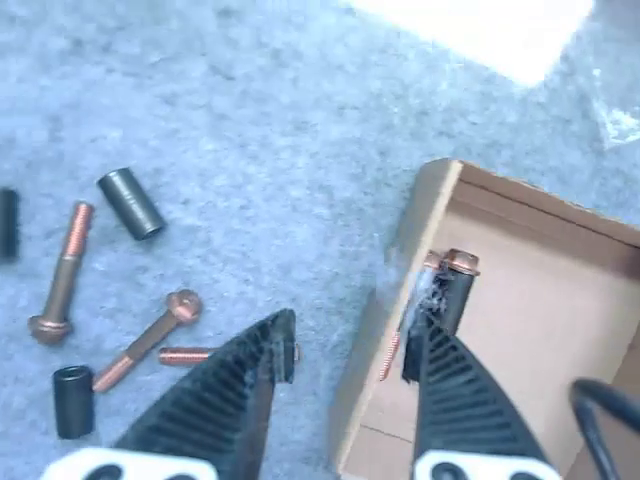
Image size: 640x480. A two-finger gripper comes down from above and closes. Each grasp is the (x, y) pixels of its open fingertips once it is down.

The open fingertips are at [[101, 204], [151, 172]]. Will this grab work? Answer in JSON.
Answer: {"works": true}

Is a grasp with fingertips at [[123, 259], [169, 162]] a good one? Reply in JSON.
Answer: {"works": true}

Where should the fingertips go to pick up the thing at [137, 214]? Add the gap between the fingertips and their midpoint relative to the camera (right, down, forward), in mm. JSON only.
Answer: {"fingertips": [[104, 224], [170, 184]], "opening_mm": 39, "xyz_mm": [-99, -19, 231]}

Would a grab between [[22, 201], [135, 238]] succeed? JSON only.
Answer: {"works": false, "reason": "blocked"}

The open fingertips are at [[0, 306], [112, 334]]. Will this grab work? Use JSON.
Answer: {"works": true}

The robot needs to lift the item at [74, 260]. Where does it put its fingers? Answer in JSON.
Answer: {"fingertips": [[50, 349], [84, 185]]}

